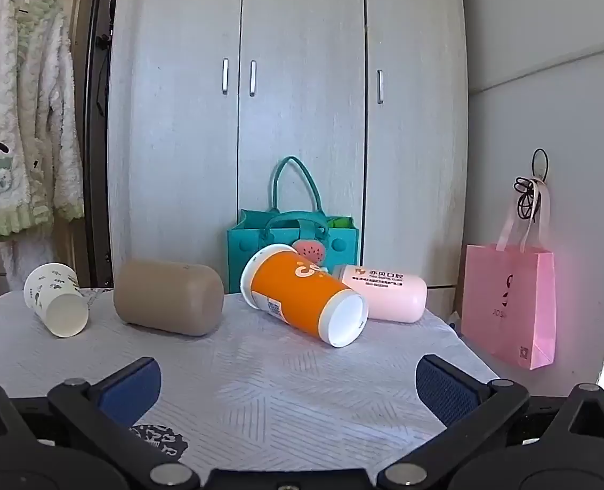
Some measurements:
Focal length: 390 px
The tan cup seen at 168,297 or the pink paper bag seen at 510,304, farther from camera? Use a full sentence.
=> Between the tan cup seen at 168,297 and the pink paper bag seen at 510,304, the greater distance from the camera belongs to the pink paper bag.
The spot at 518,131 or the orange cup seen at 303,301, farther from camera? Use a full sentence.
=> Between the spot at 518,131 and the orange cup seen at 303,301, the greater distance from the camera belongs to the spot at 518,131.
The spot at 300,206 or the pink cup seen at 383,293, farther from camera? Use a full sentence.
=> Between the spot at 300,206 and the pink cup seen at 383,293, the greater distance from the camera belongs to the spot at 300,206.
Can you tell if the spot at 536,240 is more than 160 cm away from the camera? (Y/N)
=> N.
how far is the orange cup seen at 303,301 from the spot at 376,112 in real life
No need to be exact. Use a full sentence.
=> The Euclidean distance from the spot at 376,112 to the orange cup seen at 303,301 measures 82 cm.
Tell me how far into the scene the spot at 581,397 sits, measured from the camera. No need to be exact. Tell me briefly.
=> The spot at 581,397 is at a depth of 7 cm.
